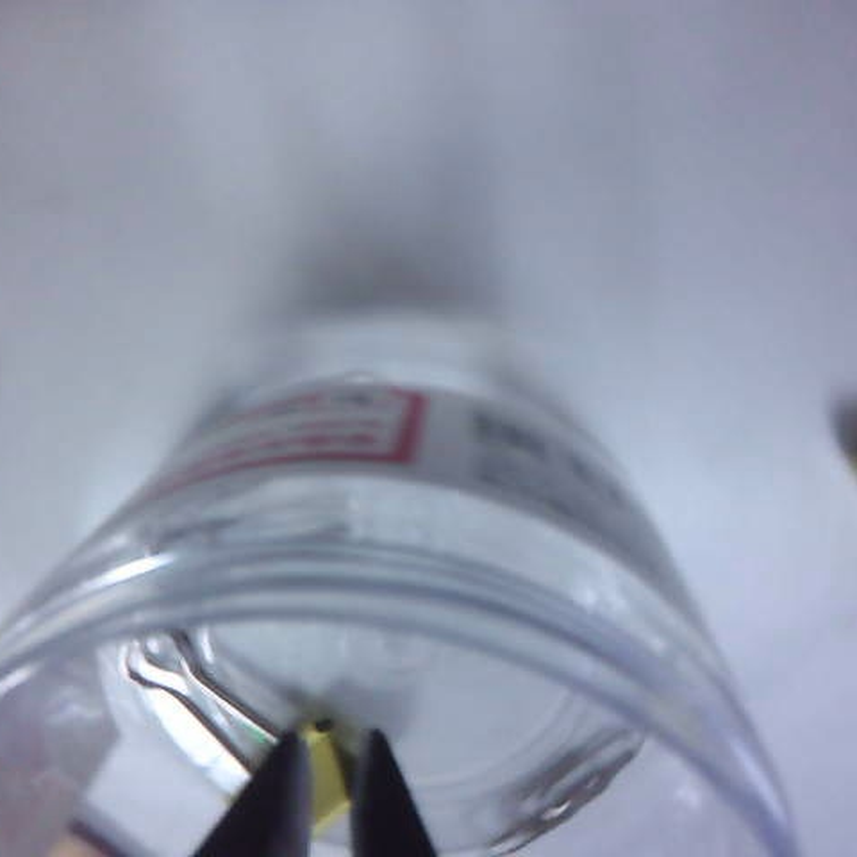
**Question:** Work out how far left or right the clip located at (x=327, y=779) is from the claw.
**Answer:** 7 mm left

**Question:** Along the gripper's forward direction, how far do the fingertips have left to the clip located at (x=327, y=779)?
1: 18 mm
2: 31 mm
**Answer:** 2

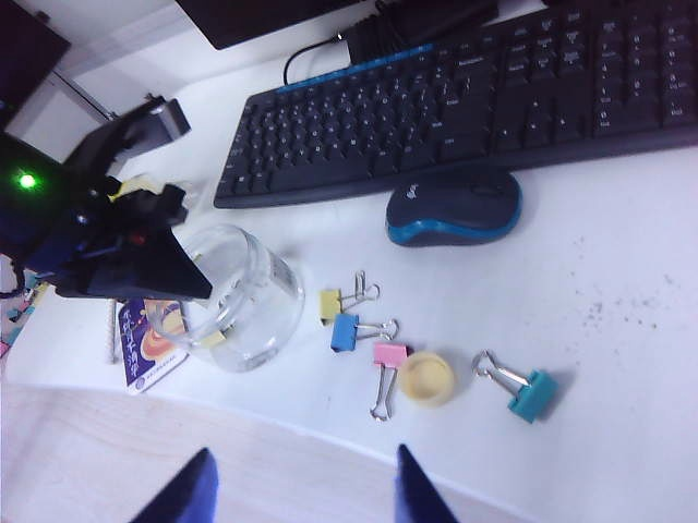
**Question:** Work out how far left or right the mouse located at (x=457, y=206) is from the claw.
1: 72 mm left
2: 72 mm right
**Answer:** 2

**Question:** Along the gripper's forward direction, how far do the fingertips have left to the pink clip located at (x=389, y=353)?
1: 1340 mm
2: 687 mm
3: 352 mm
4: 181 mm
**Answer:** 4

